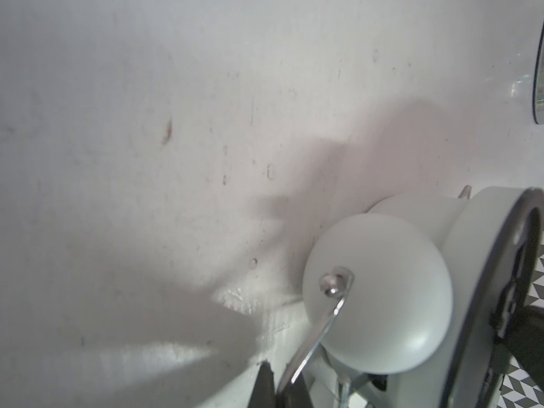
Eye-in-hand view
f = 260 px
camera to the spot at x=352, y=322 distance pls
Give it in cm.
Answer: 8.9 centimeters or so.
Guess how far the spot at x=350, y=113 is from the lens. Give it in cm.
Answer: The camera is 10.8 centimeters from the spot at x=350, y=113.
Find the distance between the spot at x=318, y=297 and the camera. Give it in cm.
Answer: That's 9.5 centimeters.
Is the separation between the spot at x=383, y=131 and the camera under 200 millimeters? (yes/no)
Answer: Yes.
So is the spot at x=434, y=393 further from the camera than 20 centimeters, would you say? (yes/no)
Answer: No.
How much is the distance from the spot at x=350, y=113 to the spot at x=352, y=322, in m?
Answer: Just about 0.074 meters.
